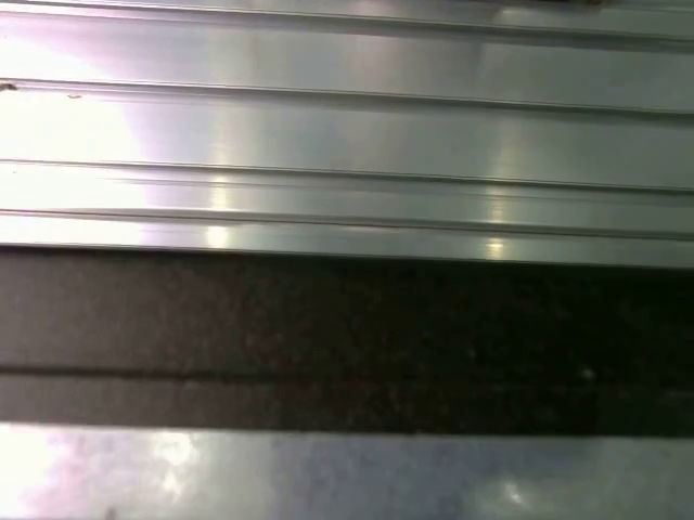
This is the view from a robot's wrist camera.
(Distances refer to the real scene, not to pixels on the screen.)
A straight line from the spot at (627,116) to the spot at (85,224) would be 28.8 cm long.
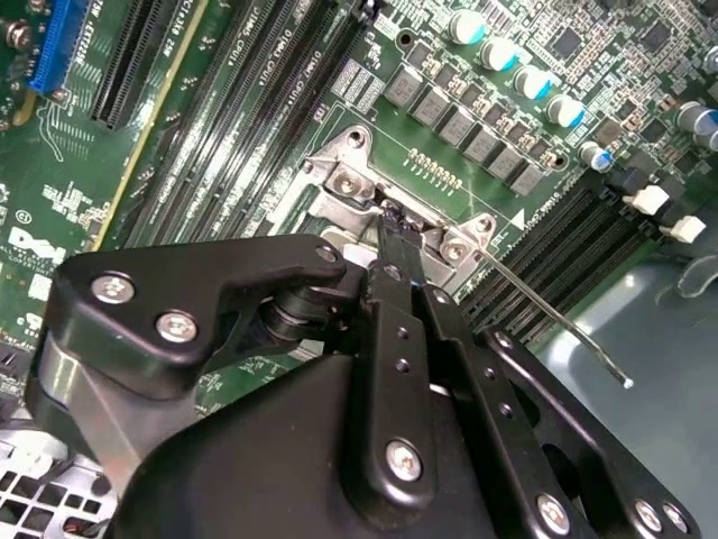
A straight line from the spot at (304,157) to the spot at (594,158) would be 9.3 cm long.
